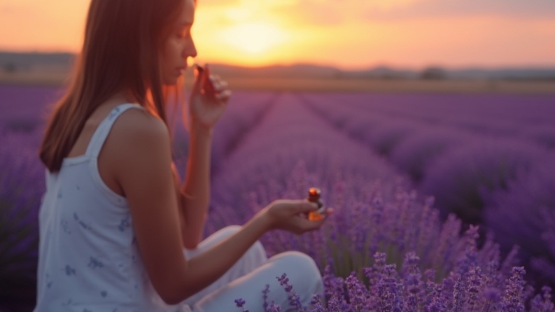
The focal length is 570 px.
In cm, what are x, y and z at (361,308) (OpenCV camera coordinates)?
(20, 36, 138)

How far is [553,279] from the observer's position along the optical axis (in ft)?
10.2

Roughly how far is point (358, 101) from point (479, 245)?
893 inches

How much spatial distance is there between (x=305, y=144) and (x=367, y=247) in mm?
3198

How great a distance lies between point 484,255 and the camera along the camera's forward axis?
2.10 meters

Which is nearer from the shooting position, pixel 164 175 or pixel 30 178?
pixel 164 175

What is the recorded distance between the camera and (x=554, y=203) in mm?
3808

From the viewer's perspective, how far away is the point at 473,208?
4.88 meters

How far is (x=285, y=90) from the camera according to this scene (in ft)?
172

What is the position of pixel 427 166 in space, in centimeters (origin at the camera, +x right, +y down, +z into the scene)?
(169, 11, 637)

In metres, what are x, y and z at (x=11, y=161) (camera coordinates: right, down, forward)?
(-1.68, 0.03, 3.72)

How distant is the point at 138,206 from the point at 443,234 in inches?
46.9

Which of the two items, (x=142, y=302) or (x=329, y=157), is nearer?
(x=142, y=302)

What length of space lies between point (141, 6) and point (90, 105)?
32 cm

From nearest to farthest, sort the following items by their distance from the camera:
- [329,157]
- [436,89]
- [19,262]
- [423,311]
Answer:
[423,311] < [19,262] < [329,157] < [436,89]

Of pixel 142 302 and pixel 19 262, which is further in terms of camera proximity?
pixel 19 262

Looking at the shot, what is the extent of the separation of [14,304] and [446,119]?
11622 millimetres

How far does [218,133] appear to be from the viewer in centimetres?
831

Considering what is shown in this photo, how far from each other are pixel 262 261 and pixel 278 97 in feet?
101

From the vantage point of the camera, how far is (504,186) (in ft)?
16.7

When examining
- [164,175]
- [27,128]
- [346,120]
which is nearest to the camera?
[164,175]

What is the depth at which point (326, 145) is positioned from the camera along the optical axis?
5.47 metres

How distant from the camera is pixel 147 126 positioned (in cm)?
149
